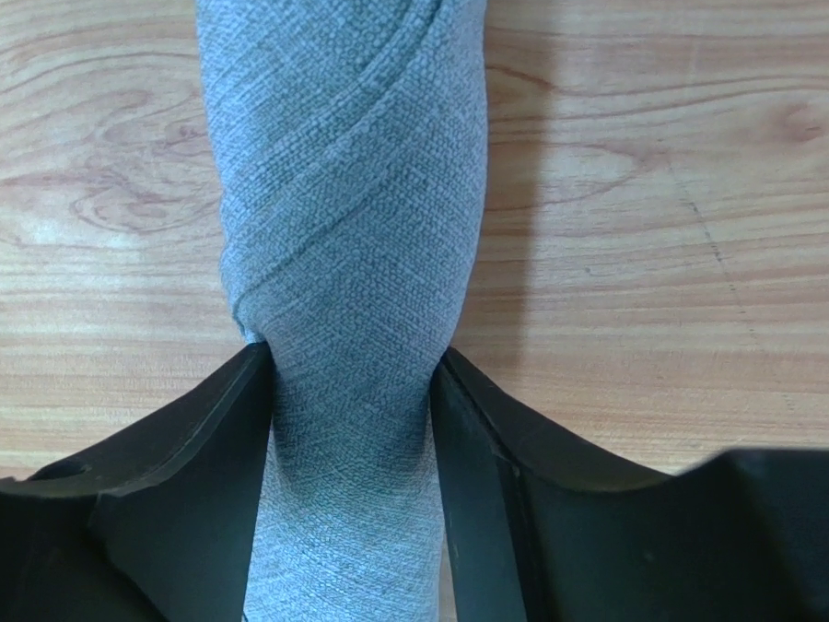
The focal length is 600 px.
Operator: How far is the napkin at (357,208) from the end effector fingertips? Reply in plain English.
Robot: approx 50mm
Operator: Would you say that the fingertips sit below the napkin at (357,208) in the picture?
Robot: yes
